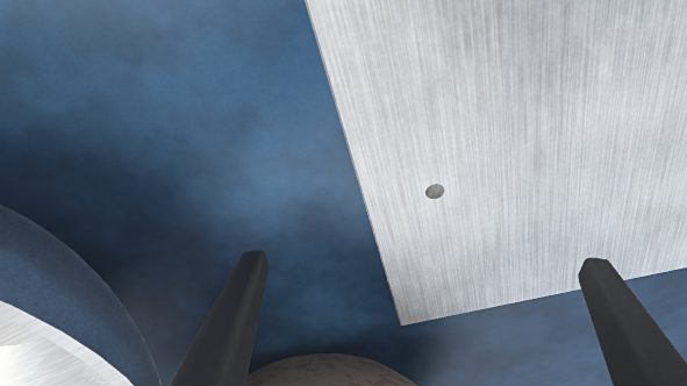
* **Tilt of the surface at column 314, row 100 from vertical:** 90 degrees
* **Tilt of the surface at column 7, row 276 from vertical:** 11 degrees
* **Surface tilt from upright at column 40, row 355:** 48 degrees
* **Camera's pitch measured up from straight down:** 39 degrees
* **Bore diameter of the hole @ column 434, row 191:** 0.2 in
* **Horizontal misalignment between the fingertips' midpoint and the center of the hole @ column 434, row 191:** 0.3 in
